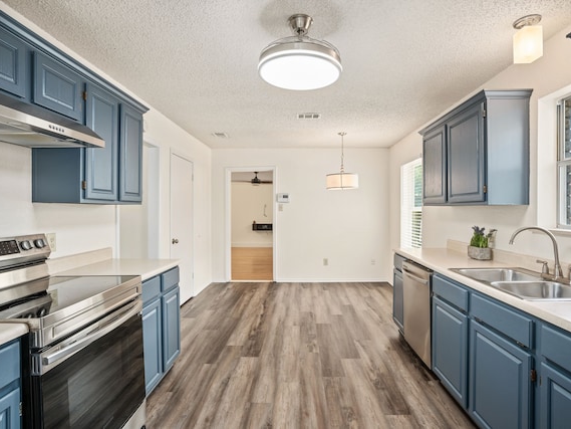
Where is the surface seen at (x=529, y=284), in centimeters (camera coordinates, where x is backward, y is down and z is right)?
(-196, 45, 155)

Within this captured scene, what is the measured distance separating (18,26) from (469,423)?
3369mm

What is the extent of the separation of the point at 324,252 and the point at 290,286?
0.89 m

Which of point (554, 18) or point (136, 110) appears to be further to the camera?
point (136, 110)

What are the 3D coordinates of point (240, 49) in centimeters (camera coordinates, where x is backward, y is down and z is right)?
(-230, -118, -32)

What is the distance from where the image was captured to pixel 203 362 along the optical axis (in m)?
2.86

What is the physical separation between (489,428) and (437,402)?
51 cm

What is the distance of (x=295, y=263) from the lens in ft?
19.1

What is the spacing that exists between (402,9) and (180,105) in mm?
2489

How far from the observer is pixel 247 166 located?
580cm

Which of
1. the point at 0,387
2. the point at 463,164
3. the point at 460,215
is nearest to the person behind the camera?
the point at 0,387

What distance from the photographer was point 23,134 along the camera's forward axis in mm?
1726

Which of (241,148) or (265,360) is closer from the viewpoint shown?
(265,360)

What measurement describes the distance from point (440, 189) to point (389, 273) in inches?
115

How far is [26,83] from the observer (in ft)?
5.72

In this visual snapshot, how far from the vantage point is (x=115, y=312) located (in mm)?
1759

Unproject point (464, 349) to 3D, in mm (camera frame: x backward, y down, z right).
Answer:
(-1974, 851, 1132)

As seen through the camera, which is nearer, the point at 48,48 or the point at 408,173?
the point at 48,48

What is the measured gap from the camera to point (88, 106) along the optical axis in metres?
2.18

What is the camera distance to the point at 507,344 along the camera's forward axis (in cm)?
157

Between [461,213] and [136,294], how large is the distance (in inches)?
122

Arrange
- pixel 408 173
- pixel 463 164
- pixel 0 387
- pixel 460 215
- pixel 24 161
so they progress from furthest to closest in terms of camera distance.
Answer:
pixel 408 173
pixel 460 215
pixel 463 164
pixel 24 161
pixel 0 387

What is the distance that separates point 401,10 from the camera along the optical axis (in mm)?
1810
